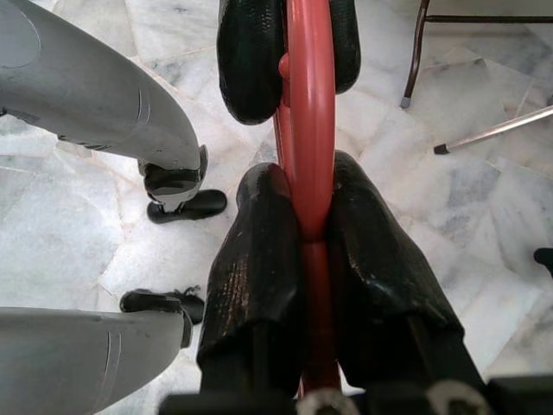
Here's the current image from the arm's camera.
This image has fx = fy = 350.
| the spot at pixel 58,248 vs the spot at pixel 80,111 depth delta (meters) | 0.501 |
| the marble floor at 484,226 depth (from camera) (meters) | 0.838 |
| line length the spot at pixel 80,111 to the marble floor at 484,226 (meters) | 0.875 |
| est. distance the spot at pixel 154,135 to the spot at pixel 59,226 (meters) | 0.602 |
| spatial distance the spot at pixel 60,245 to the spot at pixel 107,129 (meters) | 0.610 |
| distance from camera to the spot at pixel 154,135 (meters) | 0.332 |
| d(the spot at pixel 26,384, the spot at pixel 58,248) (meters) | 0.647 |
